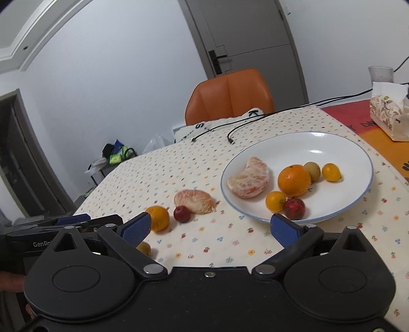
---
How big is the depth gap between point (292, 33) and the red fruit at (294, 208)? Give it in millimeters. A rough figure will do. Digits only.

1089

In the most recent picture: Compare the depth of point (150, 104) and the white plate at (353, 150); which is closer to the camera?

white plate at (353, 150)

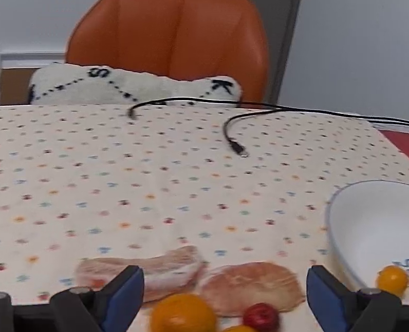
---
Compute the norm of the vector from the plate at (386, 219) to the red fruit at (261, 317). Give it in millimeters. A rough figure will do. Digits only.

186

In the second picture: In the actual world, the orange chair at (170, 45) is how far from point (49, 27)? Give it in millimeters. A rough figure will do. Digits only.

902

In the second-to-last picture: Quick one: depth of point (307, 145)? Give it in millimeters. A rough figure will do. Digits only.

288

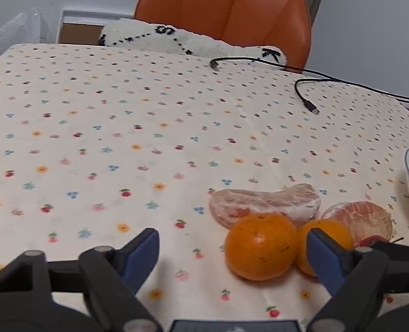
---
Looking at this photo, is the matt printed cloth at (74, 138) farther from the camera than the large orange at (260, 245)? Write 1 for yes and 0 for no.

1

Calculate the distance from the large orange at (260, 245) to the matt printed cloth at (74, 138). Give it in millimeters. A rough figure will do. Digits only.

177

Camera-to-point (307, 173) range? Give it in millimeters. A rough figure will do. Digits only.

287

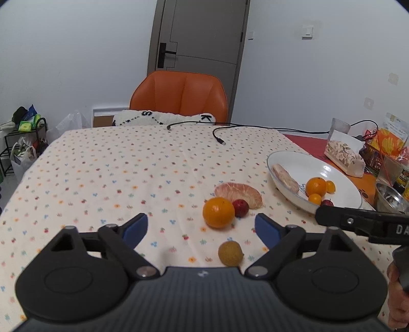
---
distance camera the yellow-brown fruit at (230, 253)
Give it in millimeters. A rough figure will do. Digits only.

178

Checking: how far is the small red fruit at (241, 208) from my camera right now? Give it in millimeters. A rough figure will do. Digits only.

245

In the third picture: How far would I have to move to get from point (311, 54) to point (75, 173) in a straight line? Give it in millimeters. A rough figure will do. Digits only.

1722

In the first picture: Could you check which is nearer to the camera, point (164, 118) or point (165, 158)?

point (165, 158)

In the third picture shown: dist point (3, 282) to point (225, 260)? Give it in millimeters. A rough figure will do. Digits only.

136

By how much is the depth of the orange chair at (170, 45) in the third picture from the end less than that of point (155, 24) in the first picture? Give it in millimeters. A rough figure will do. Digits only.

455

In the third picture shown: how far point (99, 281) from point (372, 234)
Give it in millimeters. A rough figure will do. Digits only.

209

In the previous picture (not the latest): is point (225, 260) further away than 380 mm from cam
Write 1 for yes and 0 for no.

0

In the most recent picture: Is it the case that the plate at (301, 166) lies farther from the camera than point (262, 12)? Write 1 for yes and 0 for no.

0

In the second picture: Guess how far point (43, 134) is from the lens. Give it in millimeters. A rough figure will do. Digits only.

420

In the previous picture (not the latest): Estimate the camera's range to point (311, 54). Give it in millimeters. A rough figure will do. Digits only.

1664

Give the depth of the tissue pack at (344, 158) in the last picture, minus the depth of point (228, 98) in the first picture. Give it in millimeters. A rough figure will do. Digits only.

-486

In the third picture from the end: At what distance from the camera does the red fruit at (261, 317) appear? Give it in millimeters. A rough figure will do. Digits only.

214

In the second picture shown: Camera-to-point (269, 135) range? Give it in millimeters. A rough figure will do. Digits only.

504

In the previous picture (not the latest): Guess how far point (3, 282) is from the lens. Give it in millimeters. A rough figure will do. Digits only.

78

